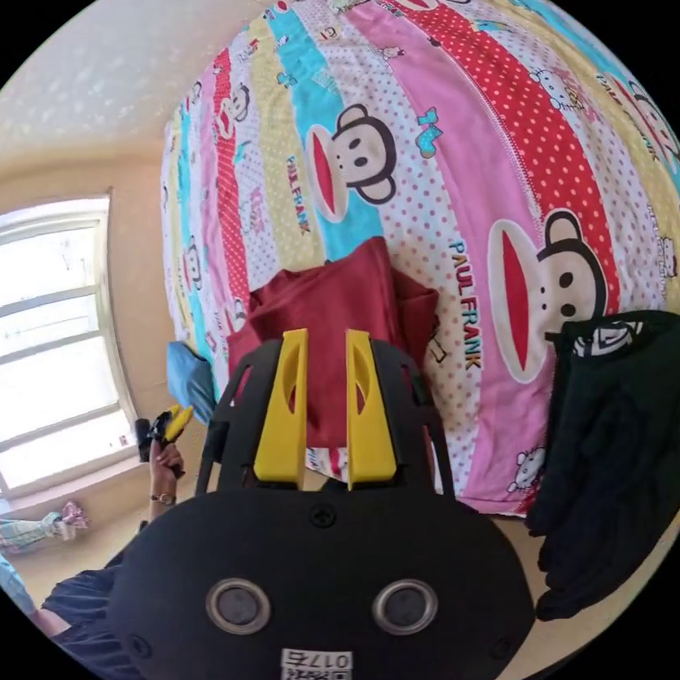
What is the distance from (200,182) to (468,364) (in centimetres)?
85.4

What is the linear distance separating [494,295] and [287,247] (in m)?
0.341

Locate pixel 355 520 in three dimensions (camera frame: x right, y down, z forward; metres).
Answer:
(0.004, 0.042, 0.043)

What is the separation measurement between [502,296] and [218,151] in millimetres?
768

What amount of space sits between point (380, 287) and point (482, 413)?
21.3 centimetres

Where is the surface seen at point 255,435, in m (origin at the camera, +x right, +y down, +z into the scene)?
(-0.027, 0.031, 0.066)

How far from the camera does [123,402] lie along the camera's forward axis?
0.969 metres

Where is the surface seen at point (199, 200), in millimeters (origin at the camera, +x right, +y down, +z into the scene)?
(-440, -445, 554)

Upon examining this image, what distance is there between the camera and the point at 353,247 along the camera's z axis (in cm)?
32.7

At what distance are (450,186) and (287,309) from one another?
31.3 cm

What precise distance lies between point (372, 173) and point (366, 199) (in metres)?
0.042

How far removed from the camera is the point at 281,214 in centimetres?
38.0

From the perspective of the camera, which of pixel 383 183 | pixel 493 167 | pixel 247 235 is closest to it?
pixel 493 167

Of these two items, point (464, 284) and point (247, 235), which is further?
point (247, 235)

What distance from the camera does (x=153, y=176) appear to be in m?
0.951

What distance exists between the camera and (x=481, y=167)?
201 mm

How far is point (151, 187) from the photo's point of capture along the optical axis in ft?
3.150

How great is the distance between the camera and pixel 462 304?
10.30 inches

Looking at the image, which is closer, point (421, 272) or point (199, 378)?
point (421, 272)

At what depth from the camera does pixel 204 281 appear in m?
0.601

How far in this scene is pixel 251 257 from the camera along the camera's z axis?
1.475ft

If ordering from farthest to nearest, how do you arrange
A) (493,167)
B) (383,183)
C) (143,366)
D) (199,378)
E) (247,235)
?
(143,366) > (199,378) > (247,235) > (383,183) > (493,167)

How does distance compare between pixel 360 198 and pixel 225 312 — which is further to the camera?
pixel 225 312
